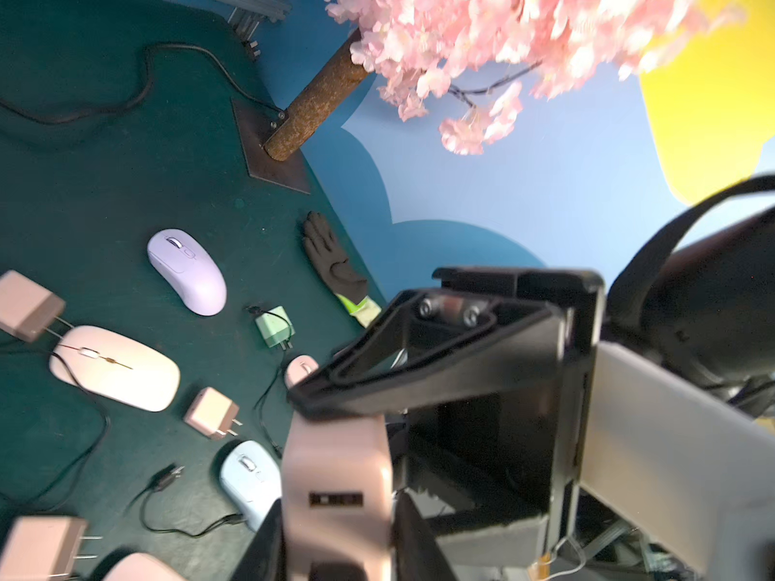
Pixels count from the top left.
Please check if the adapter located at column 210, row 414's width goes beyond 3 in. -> no
